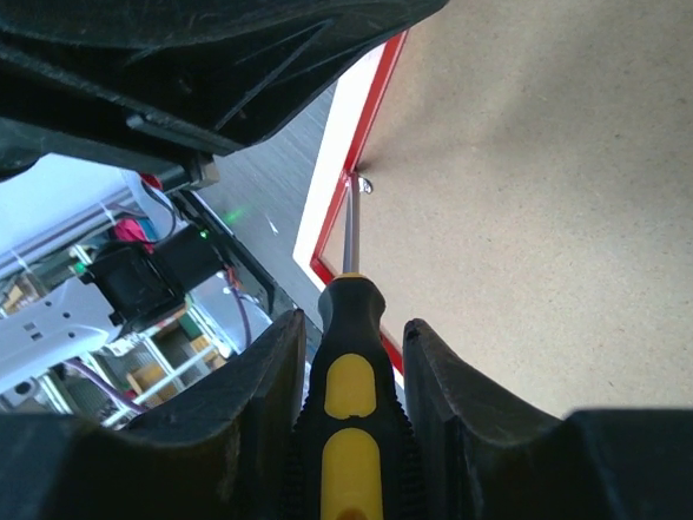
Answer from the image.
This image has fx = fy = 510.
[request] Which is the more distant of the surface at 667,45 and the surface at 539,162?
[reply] The more distant is the surface at 539,162.
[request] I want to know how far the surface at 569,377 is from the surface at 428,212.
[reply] About 9.3 centimetres.
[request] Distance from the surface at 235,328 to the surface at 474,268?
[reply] Best guess: 68.1 centimetres.
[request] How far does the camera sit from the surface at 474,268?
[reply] Close to 22.1 centimetres.
